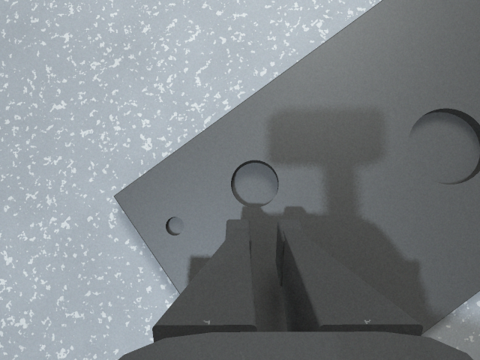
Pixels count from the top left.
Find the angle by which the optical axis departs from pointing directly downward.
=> 7 deg
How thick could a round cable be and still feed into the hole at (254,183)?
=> 0.023 m
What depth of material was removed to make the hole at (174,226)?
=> 0.004 m
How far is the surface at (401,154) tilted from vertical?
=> 90 deg
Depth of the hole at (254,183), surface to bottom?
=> 0.008 m
